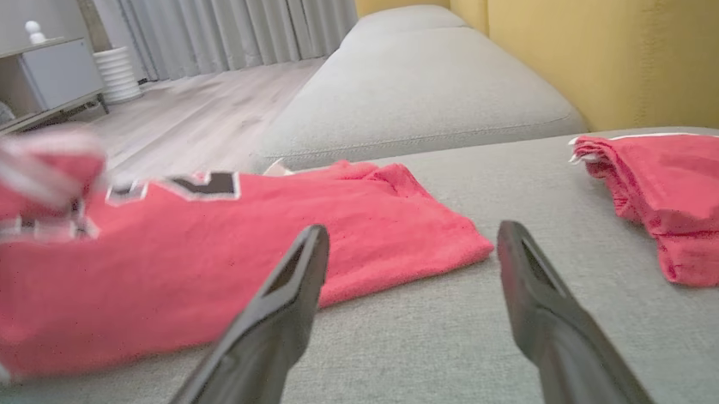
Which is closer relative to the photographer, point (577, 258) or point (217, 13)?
point (577, 258)

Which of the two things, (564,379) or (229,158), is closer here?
(564,379)

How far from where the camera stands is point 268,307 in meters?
0.083

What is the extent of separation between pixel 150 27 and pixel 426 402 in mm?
4152

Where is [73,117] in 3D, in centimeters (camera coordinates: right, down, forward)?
(-187.7, -56.1, 297.0)

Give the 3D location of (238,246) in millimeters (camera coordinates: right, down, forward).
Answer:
(-72, 27, 266)

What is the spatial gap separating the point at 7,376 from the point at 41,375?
2.1 centimetres

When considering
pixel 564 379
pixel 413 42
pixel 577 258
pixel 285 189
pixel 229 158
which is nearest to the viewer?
pixel 564 379

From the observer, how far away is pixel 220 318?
0.825 ft

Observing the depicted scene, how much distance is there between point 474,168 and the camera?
405mm

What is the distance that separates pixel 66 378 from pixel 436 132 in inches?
20.66

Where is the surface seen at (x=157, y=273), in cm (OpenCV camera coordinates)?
(-11.4, 4.1, 25.3)

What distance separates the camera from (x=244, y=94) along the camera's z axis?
9.030 ft

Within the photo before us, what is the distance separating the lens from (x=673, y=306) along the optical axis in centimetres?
21.4

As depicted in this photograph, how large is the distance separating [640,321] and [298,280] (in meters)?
0.210

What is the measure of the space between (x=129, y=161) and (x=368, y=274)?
1.941m

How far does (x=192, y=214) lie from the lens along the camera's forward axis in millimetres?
270

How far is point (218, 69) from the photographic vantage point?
12.326ft

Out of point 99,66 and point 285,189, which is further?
point 99,66

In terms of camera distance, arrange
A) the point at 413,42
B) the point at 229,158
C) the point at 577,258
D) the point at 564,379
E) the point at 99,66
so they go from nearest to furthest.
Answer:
the point at 564,379 < the point at 577,258 < the point at 413,42 < the point at 229,158 < the point at 99,66

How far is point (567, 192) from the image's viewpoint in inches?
13.06

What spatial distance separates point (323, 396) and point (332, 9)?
3652 millimetres

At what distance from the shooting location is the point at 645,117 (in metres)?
0.553
